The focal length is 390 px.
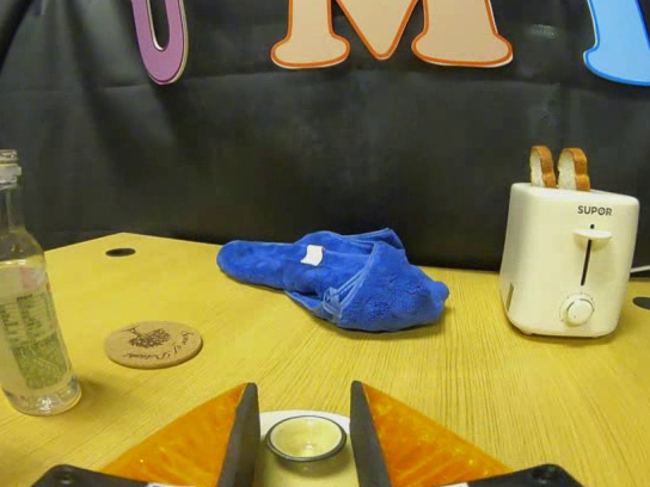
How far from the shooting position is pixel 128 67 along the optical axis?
2.051ft

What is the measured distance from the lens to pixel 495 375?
0.300 m

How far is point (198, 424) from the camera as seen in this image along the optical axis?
0.110m

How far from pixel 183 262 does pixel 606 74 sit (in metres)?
0.801

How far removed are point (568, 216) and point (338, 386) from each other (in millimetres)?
278

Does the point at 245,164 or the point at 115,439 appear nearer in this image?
the point at 115,439

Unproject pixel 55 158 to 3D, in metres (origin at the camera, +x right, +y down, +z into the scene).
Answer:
(-0.663, -0.230, 0.755)

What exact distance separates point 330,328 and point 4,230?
1.078ft

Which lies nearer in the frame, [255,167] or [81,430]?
[81,430]

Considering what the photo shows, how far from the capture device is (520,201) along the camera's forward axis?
0.417m

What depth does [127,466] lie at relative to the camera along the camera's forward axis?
0.078 m

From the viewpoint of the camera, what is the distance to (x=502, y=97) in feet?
1.685

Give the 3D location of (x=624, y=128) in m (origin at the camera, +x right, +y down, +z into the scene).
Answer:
(0.485, -0.200, 0.453)

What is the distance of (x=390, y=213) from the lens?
2.084 feet

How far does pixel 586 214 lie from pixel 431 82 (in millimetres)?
351

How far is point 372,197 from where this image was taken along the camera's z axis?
633 mm

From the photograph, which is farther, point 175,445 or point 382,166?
point 382,166

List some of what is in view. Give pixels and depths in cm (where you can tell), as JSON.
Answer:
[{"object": "coaster", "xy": [153, 344], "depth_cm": 31.9}, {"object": "teacup lid", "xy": [304, 484]}]
